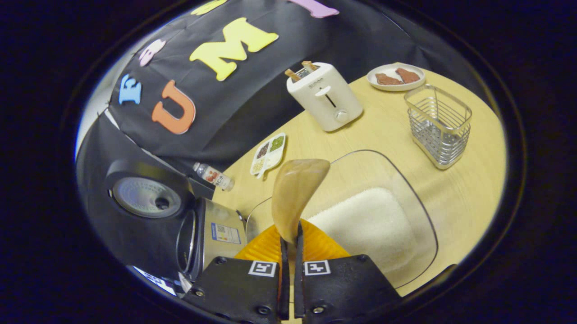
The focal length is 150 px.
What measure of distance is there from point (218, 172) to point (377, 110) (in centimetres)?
59.1

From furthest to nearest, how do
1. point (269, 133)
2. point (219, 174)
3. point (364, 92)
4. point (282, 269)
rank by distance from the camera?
point (269, 133), point (219, 174), point (364, 92), point (282, 269)

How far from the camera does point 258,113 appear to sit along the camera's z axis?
63.1cm

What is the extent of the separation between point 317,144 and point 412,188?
0.887 feet

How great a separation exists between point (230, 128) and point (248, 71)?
332 millimetres

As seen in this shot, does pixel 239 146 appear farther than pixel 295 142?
Yes

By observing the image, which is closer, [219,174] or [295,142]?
[295,142]

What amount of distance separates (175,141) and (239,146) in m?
0.43

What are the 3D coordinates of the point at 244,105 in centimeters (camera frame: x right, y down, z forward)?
(-20.7, -31.3, 59.7)

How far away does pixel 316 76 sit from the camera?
23.9cm

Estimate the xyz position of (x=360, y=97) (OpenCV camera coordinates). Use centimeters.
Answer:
(22.2, -24.1, 36.6)

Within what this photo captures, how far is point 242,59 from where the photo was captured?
445mm

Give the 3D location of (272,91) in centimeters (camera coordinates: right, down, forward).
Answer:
(-7.2, -37.1, 55.8)

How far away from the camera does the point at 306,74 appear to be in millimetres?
348

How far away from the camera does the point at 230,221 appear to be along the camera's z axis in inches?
10.74

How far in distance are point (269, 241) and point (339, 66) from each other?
2.352 ft

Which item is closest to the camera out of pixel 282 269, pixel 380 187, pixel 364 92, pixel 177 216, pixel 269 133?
pixel 282 269

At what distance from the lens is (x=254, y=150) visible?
0.65 metres

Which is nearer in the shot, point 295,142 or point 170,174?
point 170,174

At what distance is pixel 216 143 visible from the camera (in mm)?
720

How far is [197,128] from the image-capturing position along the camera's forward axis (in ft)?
2.10

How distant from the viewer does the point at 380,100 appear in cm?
30.3

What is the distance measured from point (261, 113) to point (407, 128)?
1.938 feet
